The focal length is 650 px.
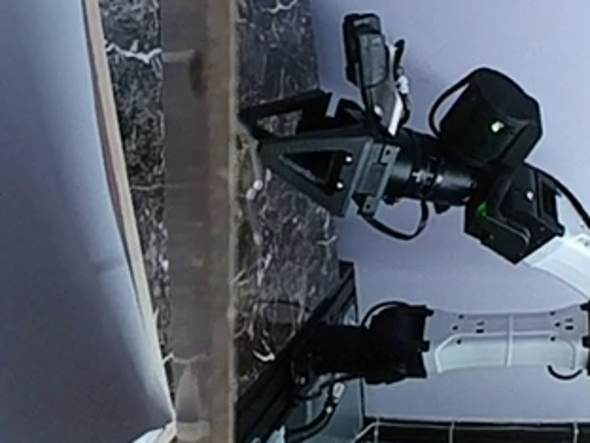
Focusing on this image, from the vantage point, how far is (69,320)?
1.260ft

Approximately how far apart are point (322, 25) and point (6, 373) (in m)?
0.73

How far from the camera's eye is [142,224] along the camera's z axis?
46.1cm

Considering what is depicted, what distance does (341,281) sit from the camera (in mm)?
949

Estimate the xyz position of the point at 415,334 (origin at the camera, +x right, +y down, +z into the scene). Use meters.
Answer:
(0.142, 0.132, 0.749)

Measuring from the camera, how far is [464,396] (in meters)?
0.99

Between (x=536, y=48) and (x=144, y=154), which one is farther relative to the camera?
(x=536, y=48)

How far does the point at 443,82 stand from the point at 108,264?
623mm

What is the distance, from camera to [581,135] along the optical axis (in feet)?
2.79

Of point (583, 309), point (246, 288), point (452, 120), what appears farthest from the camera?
point (583, 309)

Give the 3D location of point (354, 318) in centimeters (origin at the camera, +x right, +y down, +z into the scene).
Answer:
(9.4, 15.2, 100.9)

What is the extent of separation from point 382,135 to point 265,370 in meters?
0.31

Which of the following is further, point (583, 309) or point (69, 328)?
point (583, 309)

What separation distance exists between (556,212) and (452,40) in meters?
0.40

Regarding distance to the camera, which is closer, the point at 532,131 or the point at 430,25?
the point at 532,131

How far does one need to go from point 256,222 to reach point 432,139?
21.2cm

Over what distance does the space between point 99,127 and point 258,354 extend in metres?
0.33

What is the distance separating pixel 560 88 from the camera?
845 millimetres

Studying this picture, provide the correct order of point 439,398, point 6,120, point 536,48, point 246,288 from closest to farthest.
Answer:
point 6,120, point 246,288, point 536,48, point 439,398

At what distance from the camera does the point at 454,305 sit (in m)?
0.97

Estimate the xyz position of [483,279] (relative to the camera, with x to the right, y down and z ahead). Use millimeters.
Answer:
(283, 88, 949)

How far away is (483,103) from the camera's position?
48.6 cm

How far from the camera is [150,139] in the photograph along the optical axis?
1.564 ft
